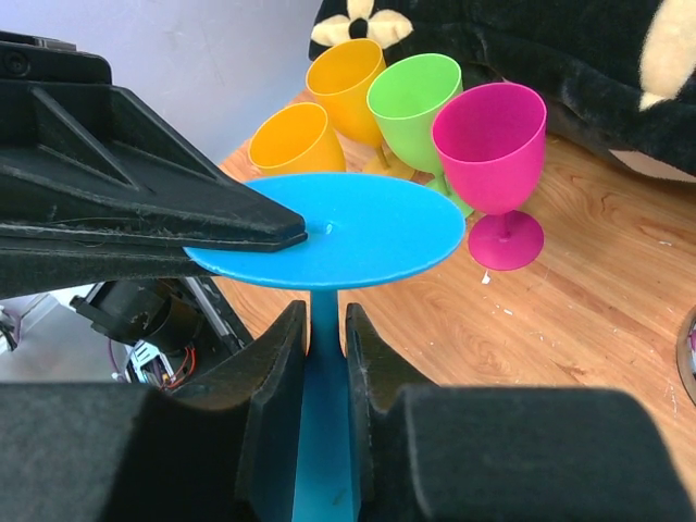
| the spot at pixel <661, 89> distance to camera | 0.299 m |
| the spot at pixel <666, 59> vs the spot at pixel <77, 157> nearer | The spot at pixel <77, 157> |
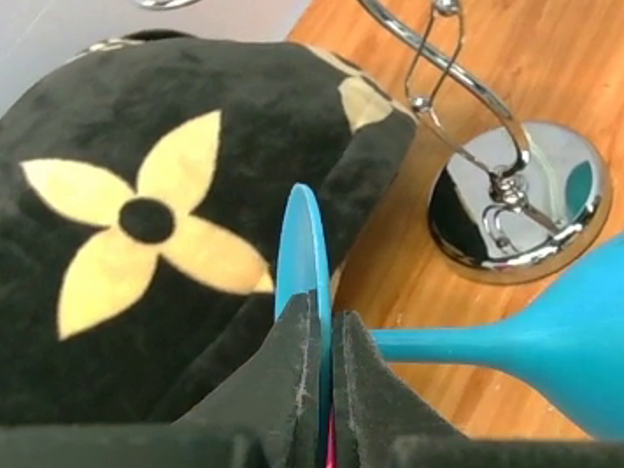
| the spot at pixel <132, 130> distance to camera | 0.461 m |
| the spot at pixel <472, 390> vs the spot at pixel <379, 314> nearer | The spot at pixel <472, 390> |
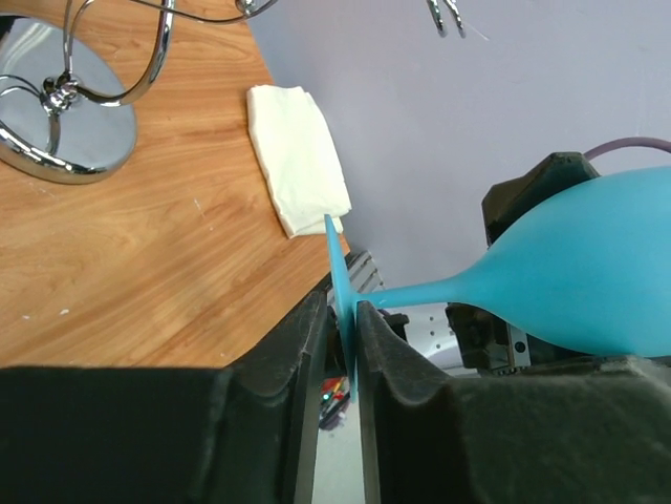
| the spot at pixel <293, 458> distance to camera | 0.063 m |
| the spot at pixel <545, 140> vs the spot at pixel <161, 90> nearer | The spot at pixel <161, 90> |
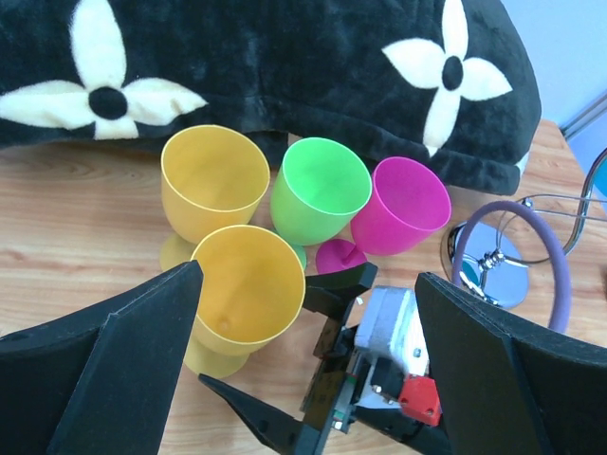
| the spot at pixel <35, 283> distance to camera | 0.351 m |
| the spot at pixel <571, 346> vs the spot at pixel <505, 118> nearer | The spot at pixel <571, 346> |
